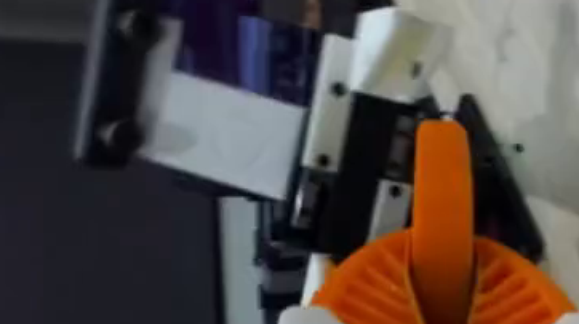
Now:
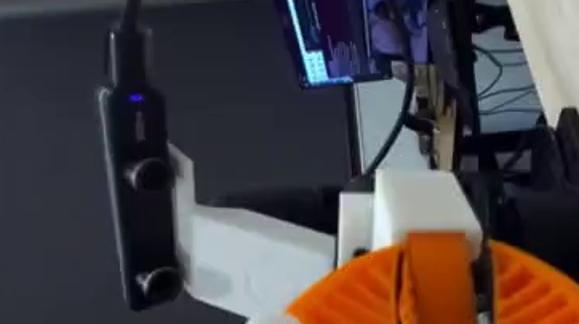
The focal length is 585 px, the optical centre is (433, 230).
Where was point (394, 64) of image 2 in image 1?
hidden
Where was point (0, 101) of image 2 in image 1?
out of view
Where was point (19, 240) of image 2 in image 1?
out of view
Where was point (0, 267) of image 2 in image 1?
out of view
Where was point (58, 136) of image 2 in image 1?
out of view
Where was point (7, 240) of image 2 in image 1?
out of view
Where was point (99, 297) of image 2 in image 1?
out of view
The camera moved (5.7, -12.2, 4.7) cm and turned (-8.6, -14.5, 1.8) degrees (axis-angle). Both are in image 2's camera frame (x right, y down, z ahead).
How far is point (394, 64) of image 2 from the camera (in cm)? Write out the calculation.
In image 1: hidden, so can't triangulate
Depth by eye ~ 208.2 cm
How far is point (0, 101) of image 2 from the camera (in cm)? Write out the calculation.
In image 1: out of view, so can't triangulate
Depth by eye ~ 244.9 cm
